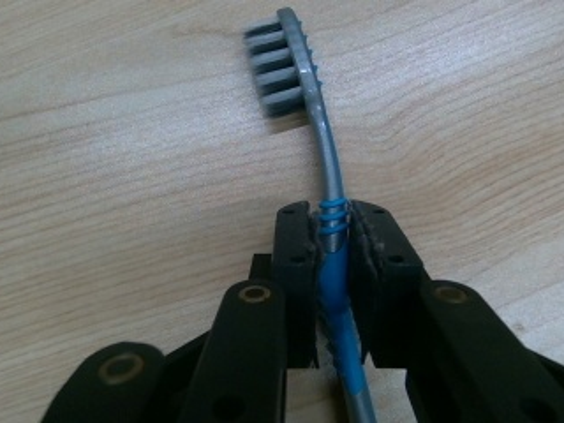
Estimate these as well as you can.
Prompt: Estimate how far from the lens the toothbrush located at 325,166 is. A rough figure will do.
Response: 97 mm.

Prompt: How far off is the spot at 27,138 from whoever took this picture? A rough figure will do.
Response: 116 mm.

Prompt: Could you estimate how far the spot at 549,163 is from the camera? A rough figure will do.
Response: 112 mm.

